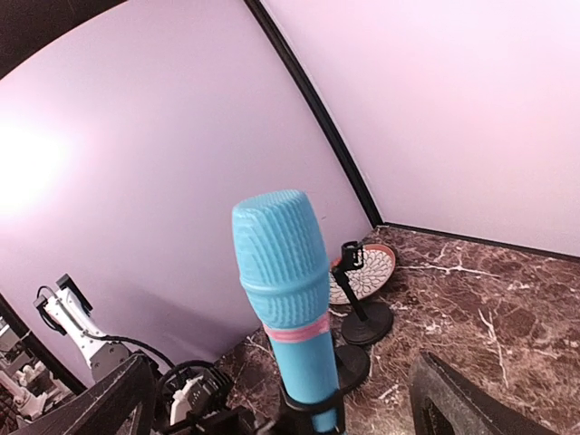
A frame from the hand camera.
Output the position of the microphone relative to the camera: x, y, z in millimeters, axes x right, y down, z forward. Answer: (0, 14, 129)
